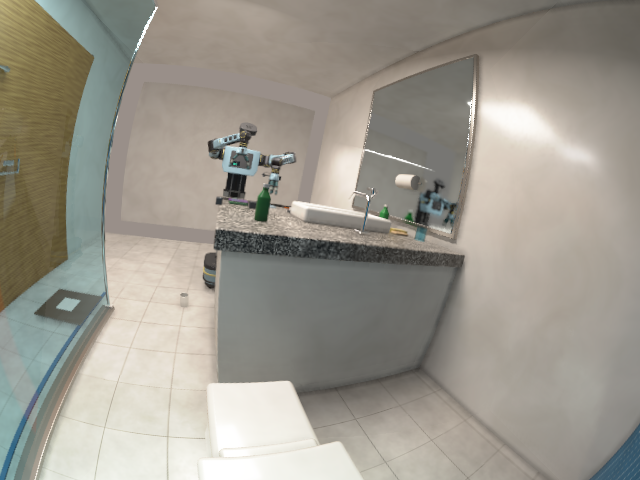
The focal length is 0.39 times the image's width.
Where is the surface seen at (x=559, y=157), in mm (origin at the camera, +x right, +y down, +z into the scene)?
(1184, -408, 792)

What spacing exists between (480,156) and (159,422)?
2.202 m

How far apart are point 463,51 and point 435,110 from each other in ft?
1.848

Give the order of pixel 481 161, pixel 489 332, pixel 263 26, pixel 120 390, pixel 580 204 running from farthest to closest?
pixel 263 26 > pixel 481 161 > pixel 489 332 > pixel 120 390 > pixel 580 204

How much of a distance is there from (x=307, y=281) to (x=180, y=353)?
0.950 m

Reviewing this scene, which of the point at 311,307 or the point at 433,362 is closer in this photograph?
the point at 311,307

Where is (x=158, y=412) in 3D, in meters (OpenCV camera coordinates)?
(-0.733, 0.783, 0.784)

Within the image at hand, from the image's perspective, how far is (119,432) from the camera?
58.3 centimetres

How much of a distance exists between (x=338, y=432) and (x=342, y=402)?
0.217m

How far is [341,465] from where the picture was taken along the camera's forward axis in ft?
1.399

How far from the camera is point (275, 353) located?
1.058 m

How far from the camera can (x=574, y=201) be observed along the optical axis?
2.400 feet

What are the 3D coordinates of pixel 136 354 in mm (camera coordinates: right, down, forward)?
(-1059, 661, 1075)

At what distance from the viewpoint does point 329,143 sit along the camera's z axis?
339.7 cm

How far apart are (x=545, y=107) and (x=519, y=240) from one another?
75.7cm

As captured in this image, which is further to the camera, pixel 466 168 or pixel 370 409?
pixel 466 168

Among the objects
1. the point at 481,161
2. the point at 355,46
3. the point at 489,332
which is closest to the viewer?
the point at 489,332

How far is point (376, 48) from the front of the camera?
188.0 centimetres

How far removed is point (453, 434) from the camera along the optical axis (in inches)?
36.38

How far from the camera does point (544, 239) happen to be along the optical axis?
0.886 metres

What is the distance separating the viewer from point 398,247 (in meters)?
1.137

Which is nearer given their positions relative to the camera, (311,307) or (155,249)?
(311,307)

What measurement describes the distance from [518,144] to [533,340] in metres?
1.039
